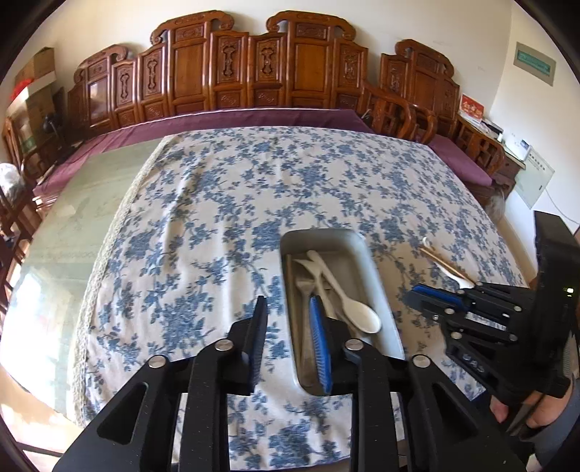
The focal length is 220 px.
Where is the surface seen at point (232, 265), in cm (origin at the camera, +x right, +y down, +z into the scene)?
(-8.4, 2.6, 31.9)

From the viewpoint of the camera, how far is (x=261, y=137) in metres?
0.579

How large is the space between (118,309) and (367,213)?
469mm

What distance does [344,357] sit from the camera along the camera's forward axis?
0.073m

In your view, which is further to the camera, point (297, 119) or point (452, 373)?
point (297, 119)

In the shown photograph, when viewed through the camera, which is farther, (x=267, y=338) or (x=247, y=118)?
(x=247, y=118)

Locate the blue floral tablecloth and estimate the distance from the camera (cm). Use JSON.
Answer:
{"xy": [232, 218], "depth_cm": 38.0}

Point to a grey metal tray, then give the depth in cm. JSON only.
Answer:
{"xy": [377, 276], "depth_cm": 26.5}

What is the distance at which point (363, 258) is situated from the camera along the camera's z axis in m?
0.303

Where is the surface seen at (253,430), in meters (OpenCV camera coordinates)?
(-0.040, 0.206, 0.187)

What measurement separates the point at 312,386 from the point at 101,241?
1.467 feet

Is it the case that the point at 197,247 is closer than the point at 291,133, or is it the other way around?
the point at 197,247

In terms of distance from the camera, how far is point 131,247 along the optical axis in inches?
12.70

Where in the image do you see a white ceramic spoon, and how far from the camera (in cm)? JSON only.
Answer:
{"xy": [451, 274], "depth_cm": 32.9}

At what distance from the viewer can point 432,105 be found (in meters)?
1.090

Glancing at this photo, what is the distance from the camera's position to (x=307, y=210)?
40.6cm

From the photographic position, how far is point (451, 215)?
0.448 m

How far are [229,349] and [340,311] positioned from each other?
9.24 inches

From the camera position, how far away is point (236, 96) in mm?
1041

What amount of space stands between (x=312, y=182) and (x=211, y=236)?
9.50 inches
